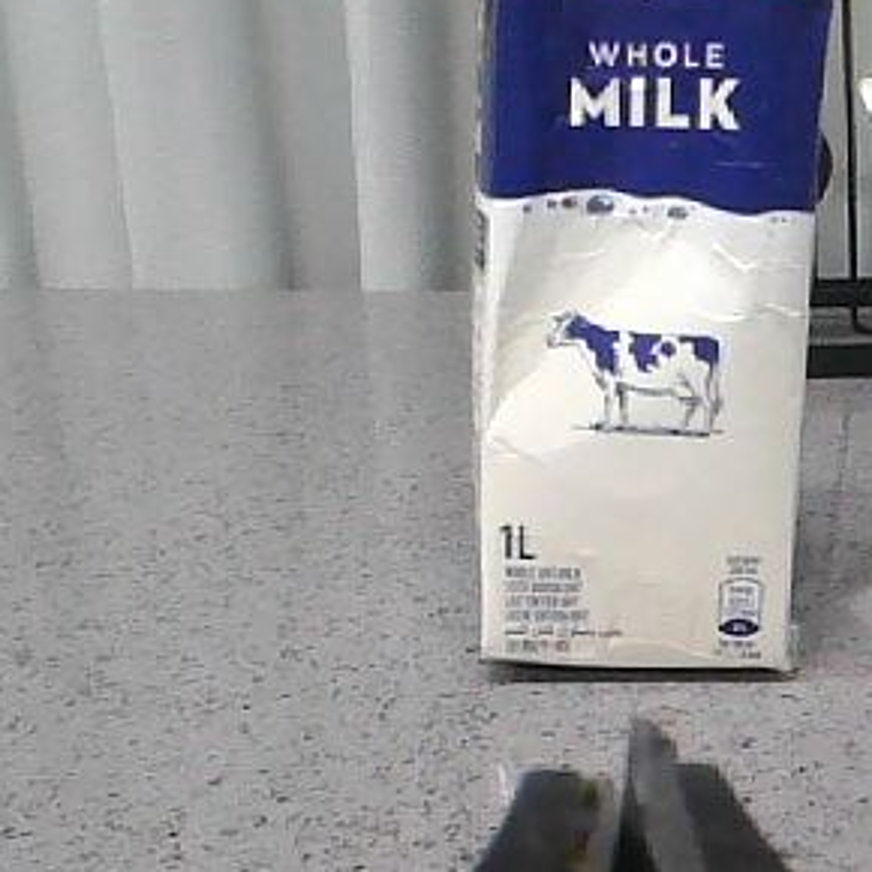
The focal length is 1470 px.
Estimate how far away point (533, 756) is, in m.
0.323
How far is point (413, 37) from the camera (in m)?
0.729
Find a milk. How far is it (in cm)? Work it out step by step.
Location: (647, 290)
Edges: (473, 270), (810, 270)
Size in pixels = 810 - 473 = 337 px
Physical size: about 7.3 cm
Depth = focal length * physical size / size in pixels = 1470 * 7.3 / 337 = 31.8 cm
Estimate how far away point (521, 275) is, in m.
0.319
